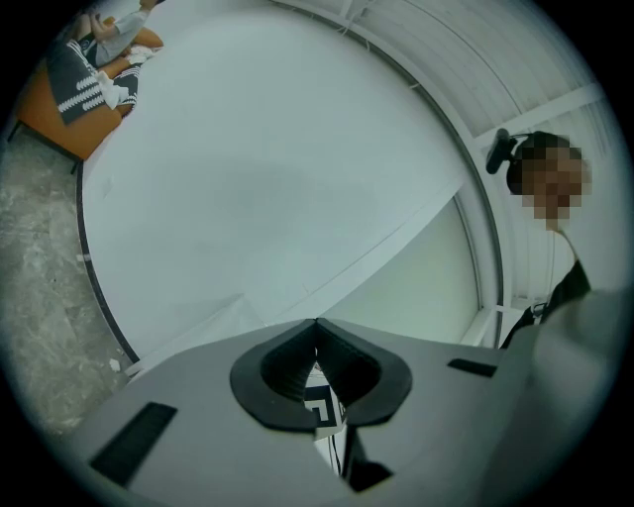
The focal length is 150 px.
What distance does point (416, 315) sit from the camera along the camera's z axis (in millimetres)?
872

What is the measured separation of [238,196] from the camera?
0.48 meters

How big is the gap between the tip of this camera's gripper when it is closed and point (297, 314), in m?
0.46

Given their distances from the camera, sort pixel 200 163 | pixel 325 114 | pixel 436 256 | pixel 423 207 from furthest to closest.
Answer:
pixel 436 256 > pixel 423 207 > pixel 325 114 > pixel 200 163

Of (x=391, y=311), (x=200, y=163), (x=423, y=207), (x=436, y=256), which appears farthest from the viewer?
(x=436, y=256)

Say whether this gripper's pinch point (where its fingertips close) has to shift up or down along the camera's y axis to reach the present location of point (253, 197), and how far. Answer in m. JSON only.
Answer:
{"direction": "up", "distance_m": 0.240}

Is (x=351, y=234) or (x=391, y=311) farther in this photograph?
(x=391, y=311)

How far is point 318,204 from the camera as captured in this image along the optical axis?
550 millimetres

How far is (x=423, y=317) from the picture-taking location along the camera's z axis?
889 mm

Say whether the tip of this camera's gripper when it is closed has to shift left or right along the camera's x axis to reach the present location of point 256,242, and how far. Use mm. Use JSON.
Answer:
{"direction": "left", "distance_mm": 212}

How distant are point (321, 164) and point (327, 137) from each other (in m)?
0.16

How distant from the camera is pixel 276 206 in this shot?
51.5cm

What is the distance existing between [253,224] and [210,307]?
0.34m

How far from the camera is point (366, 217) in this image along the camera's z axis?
1.952 ft

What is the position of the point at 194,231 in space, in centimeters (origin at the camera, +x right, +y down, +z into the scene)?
(-42.8, -6.6, 44.6)

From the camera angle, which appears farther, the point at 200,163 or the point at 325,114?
the point at 325,114

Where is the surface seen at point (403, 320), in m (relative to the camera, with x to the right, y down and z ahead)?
(0.581, 0.466, 0.845)

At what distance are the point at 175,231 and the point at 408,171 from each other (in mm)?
1092

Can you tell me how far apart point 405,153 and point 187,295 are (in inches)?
47.67

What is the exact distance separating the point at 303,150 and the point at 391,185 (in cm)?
43.4

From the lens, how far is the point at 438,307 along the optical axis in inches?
36.57

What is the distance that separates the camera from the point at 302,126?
21.48 inches

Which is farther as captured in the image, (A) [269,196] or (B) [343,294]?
(B) [343,294]

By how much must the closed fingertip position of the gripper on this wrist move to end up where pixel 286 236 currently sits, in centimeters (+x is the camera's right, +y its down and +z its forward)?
(-10.8, -10.1, 41.0)

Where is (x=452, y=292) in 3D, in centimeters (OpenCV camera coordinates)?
(115.3, 36.3, 97.4)

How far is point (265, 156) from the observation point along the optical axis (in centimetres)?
51.0

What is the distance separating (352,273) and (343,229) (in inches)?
7.04
